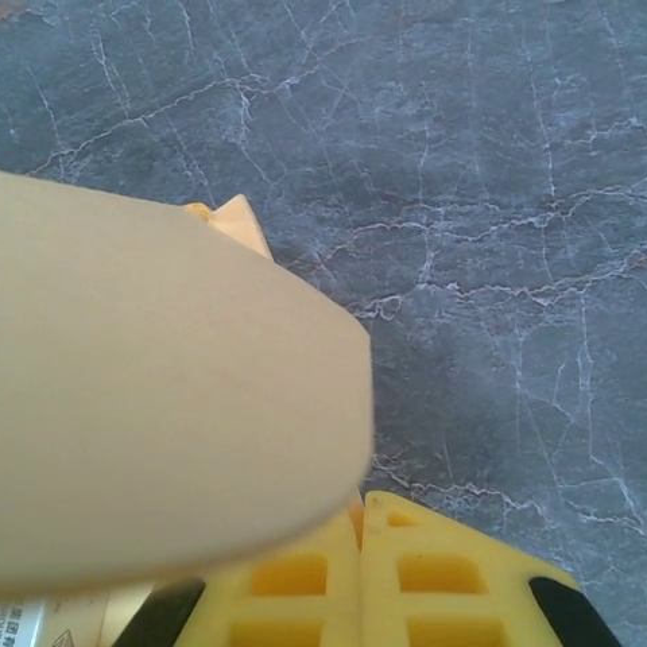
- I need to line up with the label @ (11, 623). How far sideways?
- left by 2.7 in
